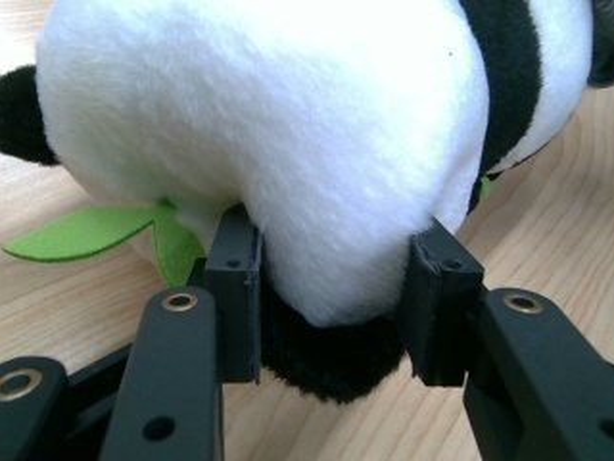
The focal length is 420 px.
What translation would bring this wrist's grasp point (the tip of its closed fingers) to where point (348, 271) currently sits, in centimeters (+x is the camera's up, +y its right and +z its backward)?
(-0.1, 0.6, 2.6)

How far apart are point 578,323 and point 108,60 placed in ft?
0.73

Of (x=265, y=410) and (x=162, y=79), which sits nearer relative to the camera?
(x=162, y=79)

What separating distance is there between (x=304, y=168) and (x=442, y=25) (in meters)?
0.05

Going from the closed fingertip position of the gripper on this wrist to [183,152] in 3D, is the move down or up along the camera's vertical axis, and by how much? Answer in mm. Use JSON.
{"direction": "up", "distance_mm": 26}

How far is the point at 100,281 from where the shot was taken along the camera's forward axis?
0.15 meters

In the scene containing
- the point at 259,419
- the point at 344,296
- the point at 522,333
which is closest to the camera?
the point at 522,333

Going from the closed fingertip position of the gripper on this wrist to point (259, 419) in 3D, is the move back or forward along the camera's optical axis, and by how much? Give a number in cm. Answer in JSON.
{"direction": "forward", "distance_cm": 2.0}

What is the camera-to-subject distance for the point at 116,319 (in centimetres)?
14.0

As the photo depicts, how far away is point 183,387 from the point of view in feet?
0.17

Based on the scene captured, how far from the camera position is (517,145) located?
0.14 metres

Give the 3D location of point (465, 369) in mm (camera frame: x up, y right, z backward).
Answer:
(-27, 31, -83)

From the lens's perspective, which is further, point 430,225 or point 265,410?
point 265,410

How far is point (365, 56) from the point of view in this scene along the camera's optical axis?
0.308 feet

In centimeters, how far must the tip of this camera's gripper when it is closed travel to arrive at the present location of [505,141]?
7.3

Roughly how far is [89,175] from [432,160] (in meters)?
0.09

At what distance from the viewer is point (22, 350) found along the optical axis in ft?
0.41

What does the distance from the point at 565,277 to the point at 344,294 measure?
182mm

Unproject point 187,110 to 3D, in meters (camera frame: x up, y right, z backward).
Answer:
(0.029, -0.029, -0.100)

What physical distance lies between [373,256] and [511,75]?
7.7 centimetres

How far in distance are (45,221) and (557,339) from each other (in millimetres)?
167

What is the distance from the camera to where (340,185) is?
8.6 cm

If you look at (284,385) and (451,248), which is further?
(284,385)

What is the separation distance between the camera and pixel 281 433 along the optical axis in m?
0.13

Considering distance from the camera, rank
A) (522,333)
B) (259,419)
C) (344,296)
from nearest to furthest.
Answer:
(522,333) < (344,296) < (259,419)

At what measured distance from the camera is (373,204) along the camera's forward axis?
8.5 cm

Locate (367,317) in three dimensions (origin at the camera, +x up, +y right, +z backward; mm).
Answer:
(-20, 14, -97)
